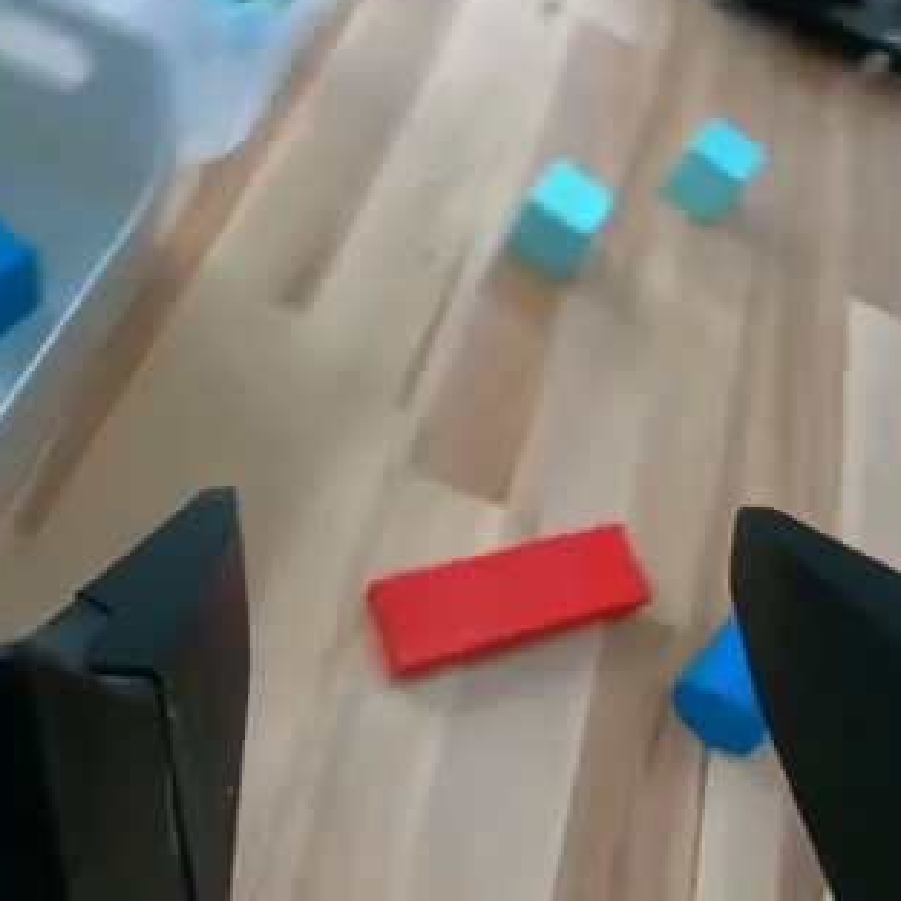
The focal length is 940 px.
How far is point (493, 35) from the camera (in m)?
0.46
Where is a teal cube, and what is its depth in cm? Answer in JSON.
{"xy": [721, 156], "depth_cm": 41.3}
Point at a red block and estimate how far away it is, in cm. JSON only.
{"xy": [464, 608], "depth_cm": 28.6}
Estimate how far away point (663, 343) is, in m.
0.39
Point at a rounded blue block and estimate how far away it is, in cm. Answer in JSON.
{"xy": [715, 695], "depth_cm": 28.8}
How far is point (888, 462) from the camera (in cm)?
39.1
